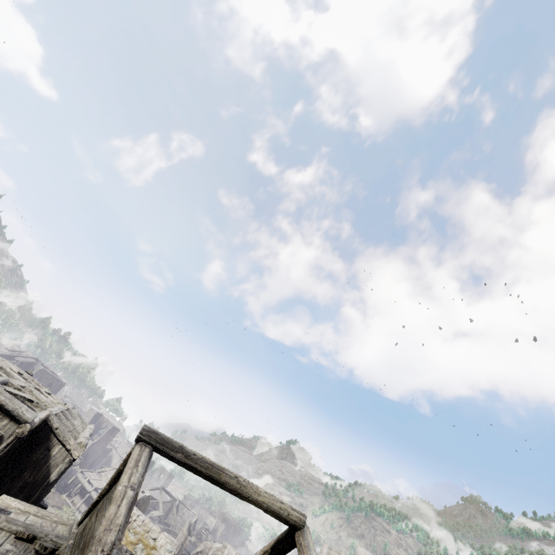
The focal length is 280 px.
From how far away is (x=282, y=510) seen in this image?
7410 mm

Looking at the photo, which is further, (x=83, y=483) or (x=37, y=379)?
(x=37, y=379)

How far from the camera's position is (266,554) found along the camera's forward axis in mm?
7785

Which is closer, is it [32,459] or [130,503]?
[130,503]

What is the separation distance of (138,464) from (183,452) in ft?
4.09

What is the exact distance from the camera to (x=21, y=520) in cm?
755

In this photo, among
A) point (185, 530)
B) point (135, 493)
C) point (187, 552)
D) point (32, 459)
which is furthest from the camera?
point (187, 552)

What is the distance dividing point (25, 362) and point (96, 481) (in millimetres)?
24652

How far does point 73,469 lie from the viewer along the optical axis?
4575cm

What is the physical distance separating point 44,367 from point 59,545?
57.2 meters

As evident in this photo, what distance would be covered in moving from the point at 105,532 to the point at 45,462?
446 inches

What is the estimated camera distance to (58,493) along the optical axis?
36.7m

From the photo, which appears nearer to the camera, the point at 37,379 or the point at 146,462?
the point at 146,462

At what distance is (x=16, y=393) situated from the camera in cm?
1192

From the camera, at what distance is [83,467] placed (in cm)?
5581

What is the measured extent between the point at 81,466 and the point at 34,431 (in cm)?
5984

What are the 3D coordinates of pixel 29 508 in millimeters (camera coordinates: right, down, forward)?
(-7653, 7144, 8578)

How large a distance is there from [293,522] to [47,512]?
7851mm

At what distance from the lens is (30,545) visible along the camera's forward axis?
263 inches

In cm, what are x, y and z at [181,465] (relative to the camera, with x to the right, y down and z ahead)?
(-246, 481, 711)

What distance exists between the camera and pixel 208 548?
103 ft

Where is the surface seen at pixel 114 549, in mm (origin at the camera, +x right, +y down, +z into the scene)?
(-2493, 4167, 4254)

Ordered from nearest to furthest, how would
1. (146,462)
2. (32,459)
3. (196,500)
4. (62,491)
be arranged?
(146,462)
(32,459)
(62,491)
(196,500)
